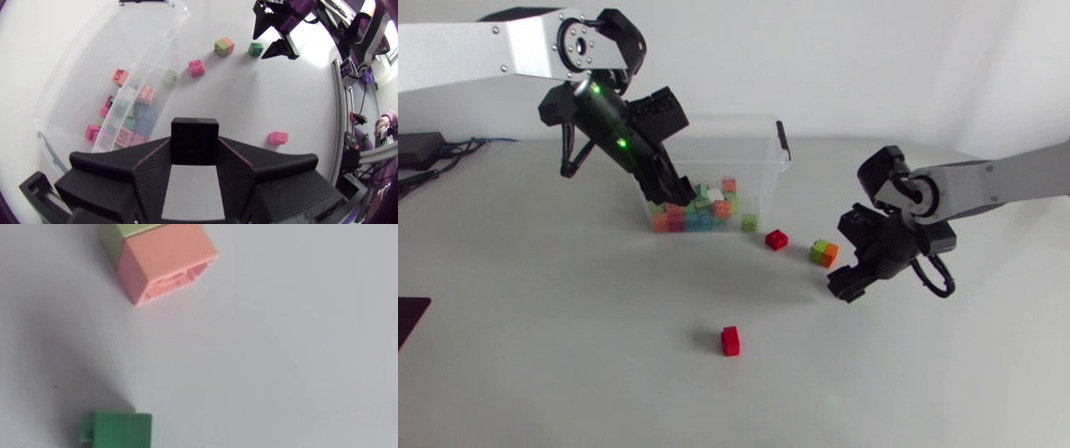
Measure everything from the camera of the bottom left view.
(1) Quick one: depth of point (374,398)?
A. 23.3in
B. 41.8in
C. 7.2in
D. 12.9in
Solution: C. 7.2in
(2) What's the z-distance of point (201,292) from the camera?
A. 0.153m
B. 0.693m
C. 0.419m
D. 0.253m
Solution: A. 0.153m
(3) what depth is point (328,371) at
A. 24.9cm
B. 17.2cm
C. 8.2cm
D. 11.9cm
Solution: B. 17.2cm
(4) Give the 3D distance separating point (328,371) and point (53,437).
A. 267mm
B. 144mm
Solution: B. 144mm
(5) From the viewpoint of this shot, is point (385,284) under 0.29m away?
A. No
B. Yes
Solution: B. Yes
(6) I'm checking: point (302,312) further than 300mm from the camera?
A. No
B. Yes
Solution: A. No
